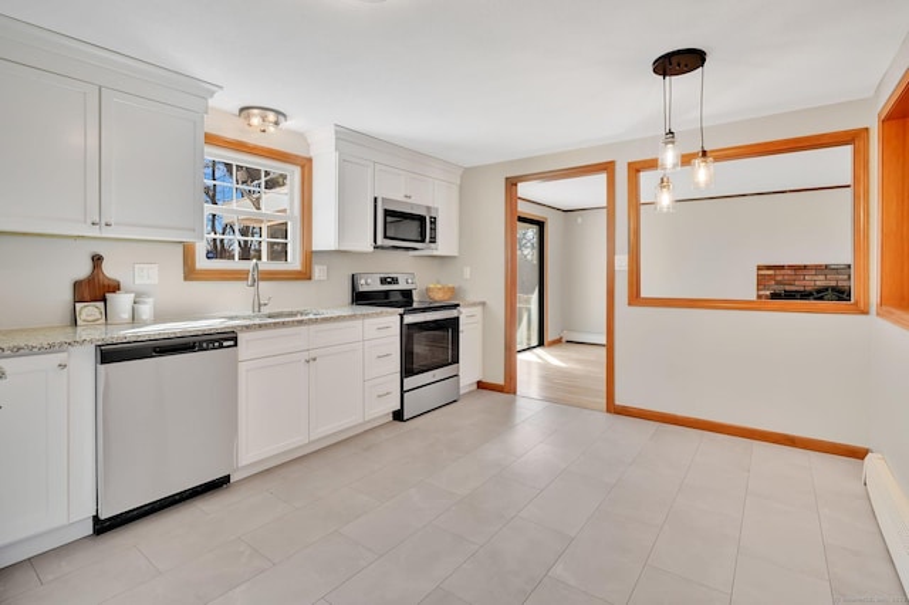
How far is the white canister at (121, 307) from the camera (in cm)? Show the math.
Opposite edges: (120, 291), (120, 323)
Real size ~ 17.8 cm
Size in pixels = 323 - 291 = 32 px
Focal length ~ 460 px
Distance = focal length * real size / size in pixels = 460 * 17.8 / 32 = 255.9 cm
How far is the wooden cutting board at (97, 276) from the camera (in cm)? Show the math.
Opposite edges: (96, 252), (96, 302)
Real size ~ 26.7 cm
Size in pixels = 302 - 252 = 50 px
Distance = focal length * real size / size in pixels = 460 * 26.7 / 50 = 245.6 cm
